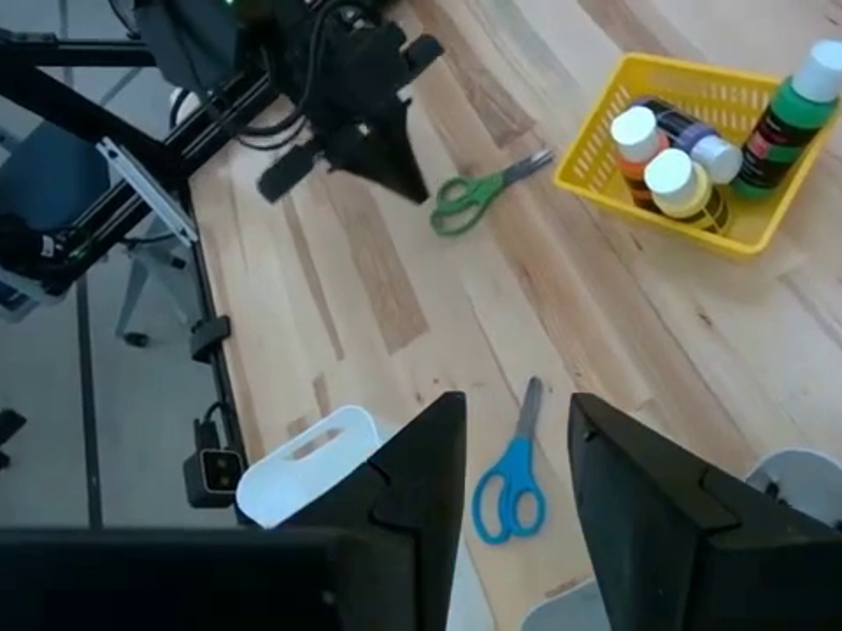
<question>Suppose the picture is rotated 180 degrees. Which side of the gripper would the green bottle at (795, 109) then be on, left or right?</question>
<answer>left</answer>
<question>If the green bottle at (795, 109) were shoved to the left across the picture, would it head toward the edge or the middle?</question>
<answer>the middle</answer>
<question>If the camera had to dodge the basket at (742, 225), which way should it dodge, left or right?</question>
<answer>left</answer>
